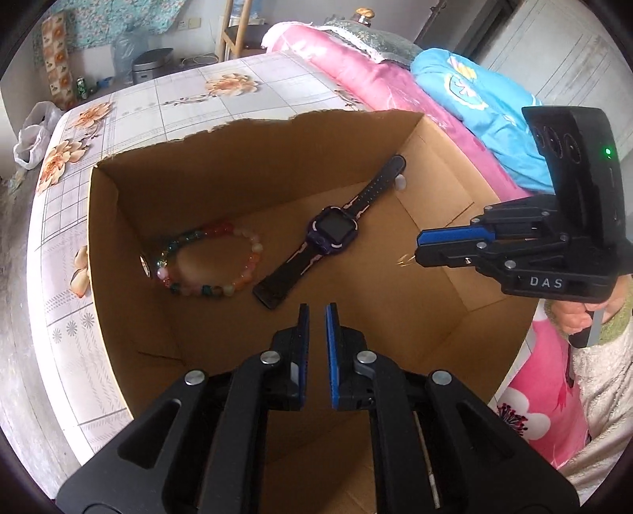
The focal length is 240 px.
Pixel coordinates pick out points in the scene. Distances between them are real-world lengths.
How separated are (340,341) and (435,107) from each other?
619 millimetres

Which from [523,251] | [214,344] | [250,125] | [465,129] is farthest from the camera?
[465,129]

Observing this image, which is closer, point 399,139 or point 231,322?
point 231,322

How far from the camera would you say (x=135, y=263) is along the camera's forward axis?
131 mm

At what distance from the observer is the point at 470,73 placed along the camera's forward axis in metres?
0.489

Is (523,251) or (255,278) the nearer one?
(523,251)

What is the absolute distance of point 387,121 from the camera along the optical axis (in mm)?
200

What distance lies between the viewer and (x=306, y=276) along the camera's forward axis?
0.701 feet

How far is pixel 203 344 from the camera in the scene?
6.44 inches

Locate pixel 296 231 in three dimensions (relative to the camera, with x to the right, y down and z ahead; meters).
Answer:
(-0.021, -0.020, 0.230)

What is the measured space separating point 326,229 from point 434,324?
0.153 metres

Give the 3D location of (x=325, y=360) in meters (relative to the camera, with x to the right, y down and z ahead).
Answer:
(0.006, 0.089, 0.186)

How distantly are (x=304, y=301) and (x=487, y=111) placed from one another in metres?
0.616

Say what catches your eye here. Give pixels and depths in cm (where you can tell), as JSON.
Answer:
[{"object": "blue quilt", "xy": [487, 107], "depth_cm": 40.9}, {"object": "small gold ring", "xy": [406, 261]}, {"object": "dark purple smartwatch", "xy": [334, 229], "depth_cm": 22.7}, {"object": "flowered sheet", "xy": [190, 95], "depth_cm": 29.6}, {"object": "open cardboard box", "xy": [245, 166], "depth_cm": 16.7}]

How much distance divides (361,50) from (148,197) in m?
0.686

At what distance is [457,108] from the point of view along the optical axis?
0.456m

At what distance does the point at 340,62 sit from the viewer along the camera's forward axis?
42.4cm

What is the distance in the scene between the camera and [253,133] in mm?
142
